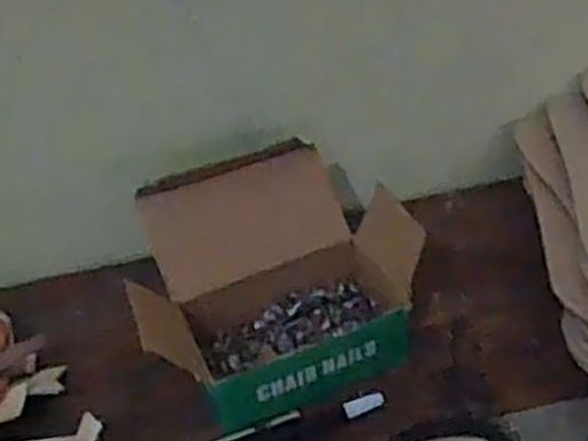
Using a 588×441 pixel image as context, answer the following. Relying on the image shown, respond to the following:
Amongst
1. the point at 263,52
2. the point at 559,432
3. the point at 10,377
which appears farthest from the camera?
the point at 263,52

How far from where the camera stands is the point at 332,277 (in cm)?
56.0

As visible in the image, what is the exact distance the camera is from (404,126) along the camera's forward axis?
0.630m

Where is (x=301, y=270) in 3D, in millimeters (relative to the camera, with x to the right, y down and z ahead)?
(5, 31, 556)

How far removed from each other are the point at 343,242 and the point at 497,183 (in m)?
0.143

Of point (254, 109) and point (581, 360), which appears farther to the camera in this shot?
point (254, 109)

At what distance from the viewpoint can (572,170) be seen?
568 mm

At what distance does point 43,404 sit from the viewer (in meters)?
0.512

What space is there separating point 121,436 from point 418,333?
189 mm

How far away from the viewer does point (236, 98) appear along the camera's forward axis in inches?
22.77

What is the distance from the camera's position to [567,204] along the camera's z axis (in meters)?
0.550

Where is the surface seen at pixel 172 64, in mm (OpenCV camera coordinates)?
(-76, -98, 556)

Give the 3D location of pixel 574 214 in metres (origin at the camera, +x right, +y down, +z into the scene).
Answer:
(0.173, -0.004, 0.541)

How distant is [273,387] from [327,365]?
3.4cm

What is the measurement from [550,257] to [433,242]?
9.8 centimetres

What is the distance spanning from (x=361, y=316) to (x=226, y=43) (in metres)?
0.192

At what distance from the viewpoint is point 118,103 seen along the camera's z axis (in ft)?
1.862

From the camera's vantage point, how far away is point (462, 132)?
2.089 feet

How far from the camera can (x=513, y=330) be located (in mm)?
533

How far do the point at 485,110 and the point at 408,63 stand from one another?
0.068m

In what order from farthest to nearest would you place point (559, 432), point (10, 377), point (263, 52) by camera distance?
point (263, 52)
point (10, 377)
point (559, 432)

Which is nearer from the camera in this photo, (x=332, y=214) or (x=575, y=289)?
(x=575, y=289)

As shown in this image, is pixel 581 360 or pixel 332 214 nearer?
pixel 581 360
